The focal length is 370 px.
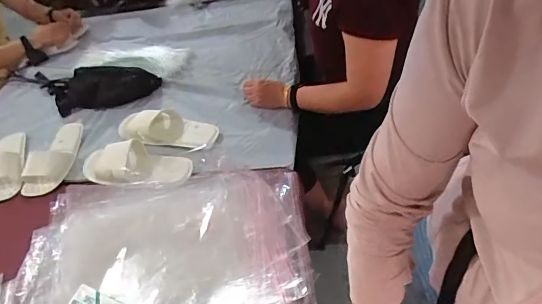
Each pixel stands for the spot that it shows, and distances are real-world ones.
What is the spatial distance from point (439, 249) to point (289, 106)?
59.7 cm

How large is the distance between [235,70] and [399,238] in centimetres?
78.3

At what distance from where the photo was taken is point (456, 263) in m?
0.39

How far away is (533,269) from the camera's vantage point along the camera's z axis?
0.850ft

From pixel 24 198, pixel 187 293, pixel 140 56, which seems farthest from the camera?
pixel 140 56

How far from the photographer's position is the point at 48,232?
2.459ft

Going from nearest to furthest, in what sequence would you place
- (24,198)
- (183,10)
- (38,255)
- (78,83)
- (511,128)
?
1. (511,128)
2. (38,255)
3. (24,198)
4. (78,83)
5. (183,10)

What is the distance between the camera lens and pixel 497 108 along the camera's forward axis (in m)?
0.23

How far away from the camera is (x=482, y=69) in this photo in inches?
8.80

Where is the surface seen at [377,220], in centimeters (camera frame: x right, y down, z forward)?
(11.2, 7.2, 39.2)

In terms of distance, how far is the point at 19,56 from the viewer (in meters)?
1.15

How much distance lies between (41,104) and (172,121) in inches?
14.77

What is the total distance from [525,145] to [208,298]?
539 millimetres

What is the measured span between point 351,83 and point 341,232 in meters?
0.65

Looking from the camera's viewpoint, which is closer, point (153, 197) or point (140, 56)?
point (153, 197)

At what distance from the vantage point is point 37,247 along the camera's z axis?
729 millimetres

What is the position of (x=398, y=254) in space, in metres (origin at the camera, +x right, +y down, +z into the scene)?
(0.139, 0.111, 0.404)

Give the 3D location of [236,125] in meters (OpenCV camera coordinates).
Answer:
(-0.086, -0.065, 0.922)

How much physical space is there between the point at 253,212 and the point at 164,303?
21.9 centimetres

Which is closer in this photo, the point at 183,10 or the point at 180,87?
the point at 180,87

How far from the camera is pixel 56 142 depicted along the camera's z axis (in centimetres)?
93.1

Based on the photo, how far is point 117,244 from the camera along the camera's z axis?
28.38 inches

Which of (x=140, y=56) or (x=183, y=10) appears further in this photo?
(x=183, y=10)
